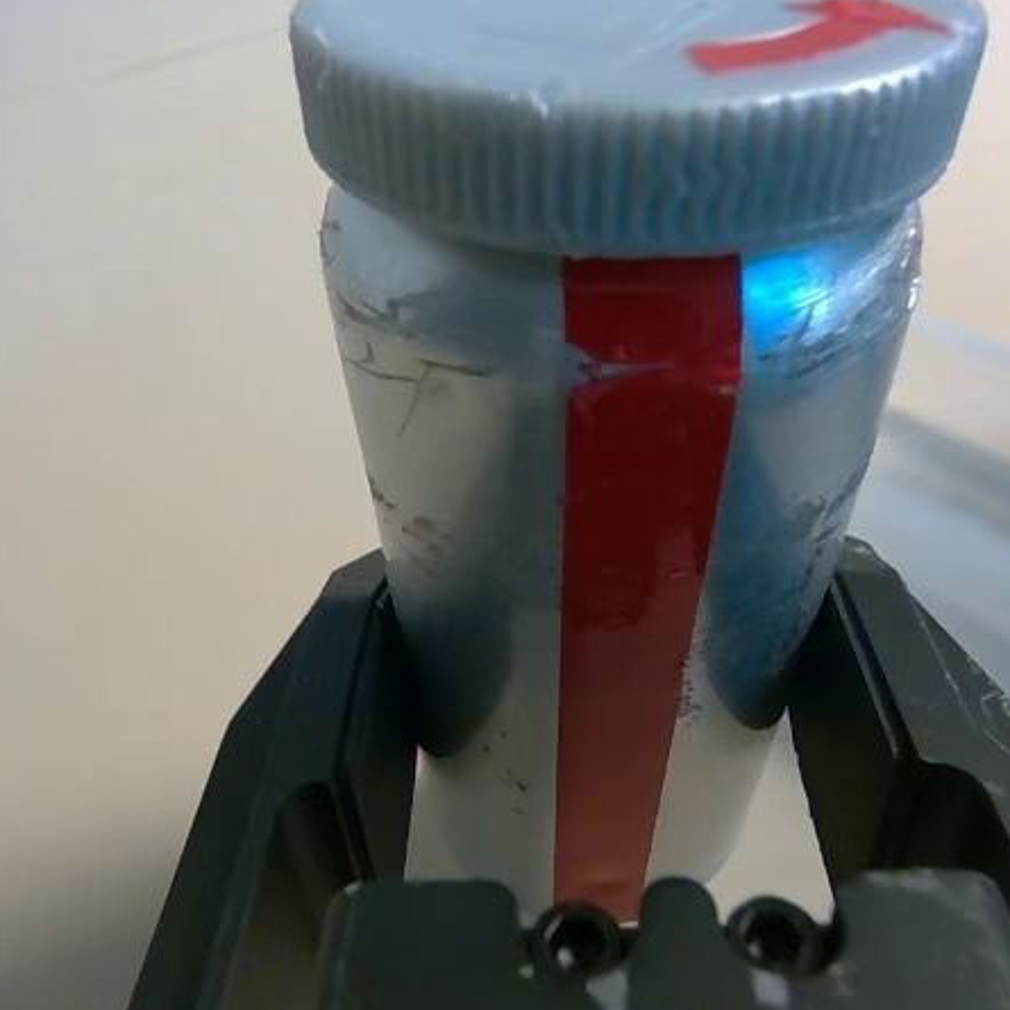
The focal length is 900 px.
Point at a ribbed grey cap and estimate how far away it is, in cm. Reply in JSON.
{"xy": [570, 116], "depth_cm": 5.2}
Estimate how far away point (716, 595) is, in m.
0.08
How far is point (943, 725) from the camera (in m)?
0.08
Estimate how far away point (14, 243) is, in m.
0.28
